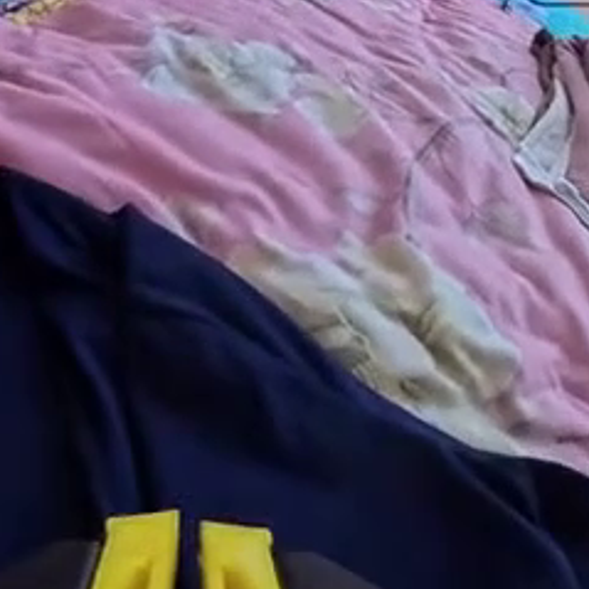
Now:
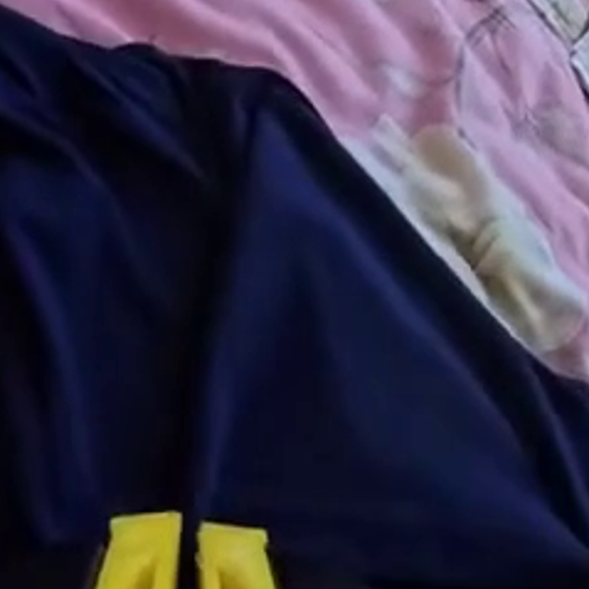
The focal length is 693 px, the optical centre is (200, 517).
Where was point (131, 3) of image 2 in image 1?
[147, 170]
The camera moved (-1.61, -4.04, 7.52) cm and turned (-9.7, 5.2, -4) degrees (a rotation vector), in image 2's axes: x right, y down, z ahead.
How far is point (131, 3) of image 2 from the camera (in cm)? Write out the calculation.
Same point in image 1: (147, 170)
Lens distortion: too large to triangulate
Depth: about 22.0 cm
